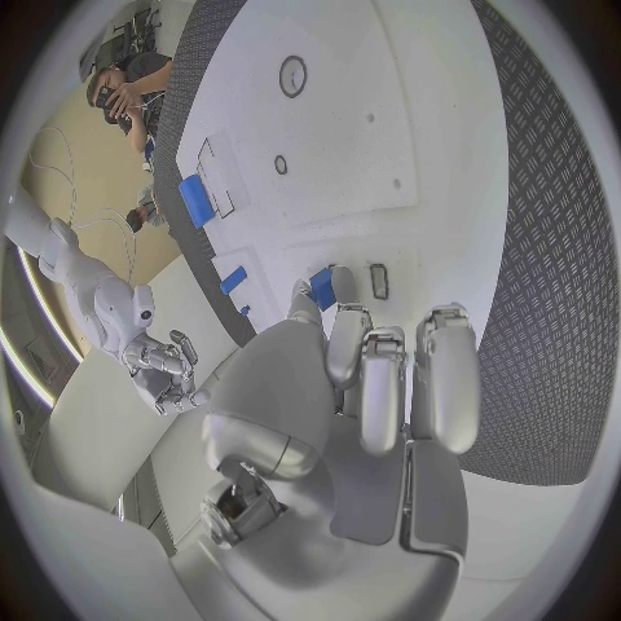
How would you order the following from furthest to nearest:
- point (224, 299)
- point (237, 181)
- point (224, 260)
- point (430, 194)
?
point (224, 299) > point (224, 260) > point (237, 181) > point (430, 194)

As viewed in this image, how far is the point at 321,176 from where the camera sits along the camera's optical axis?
9.9 cm

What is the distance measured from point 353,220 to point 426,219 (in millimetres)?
46

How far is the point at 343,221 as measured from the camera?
11.2 cm

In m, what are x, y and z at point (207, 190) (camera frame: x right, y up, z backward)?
(-0.143, 0.132, -0.190)

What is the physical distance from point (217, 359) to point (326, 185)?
1.646m

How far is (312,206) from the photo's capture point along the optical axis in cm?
11.6

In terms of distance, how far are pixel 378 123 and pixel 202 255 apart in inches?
16.60

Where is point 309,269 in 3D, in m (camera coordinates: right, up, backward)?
(-0.003, 0.031, -0.154)

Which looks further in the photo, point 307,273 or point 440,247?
point 307,273

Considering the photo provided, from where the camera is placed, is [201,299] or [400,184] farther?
[201,299]

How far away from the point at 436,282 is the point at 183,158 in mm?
361

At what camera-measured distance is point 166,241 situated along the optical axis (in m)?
1.782

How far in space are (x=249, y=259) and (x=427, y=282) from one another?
18.8 centimetres

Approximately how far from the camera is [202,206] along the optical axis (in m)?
0.195

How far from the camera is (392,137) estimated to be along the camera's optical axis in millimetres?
65

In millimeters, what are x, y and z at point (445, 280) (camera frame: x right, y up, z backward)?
(83, 16, -90)

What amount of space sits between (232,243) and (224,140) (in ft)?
0.398

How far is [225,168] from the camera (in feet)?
0.445

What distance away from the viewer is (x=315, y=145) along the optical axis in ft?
0.294

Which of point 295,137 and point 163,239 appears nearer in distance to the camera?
point 295,137

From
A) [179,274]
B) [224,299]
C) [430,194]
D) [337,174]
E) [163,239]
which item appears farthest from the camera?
[163,239]

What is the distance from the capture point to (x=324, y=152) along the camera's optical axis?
0.089m
